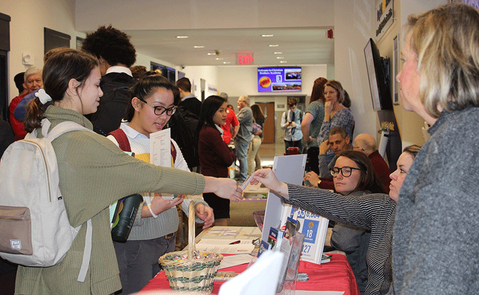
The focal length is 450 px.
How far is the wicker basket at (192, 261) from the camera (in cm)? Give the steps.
Endpoints: (191, 202), (191, 291)
True size ≈ 30.8 cm
Size in pixels = 291 - 202 = 89 px
Distance = focal length × true size / size in pixels = 450 × 30.8 / 89 = 155.7 cm
